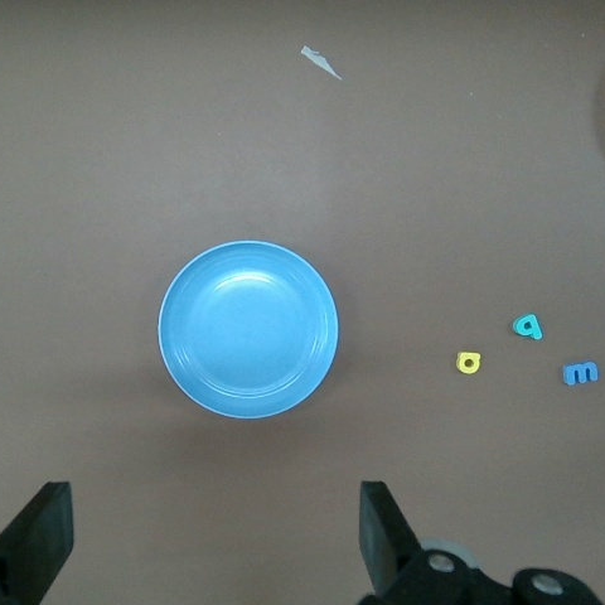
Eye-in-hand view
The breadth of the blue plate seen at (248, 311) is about 7.7 inches.
